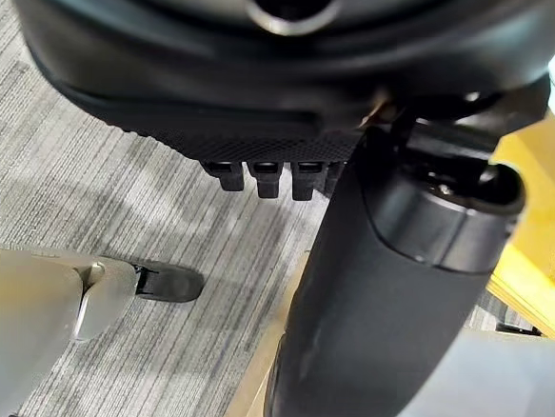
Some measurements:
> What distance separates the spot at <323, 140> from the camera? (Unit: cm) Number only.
9.7
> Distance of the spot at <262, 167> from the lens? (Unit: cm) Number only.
17.4
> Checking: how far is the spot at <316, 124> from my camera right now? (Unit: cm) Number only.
6.1
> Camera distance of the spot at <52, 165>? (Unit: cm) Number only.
49.5
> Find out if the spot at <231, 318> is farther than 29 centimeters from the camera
Yes
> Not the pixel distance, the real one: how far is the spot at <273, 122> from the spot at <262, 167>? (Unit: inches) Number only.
4.4
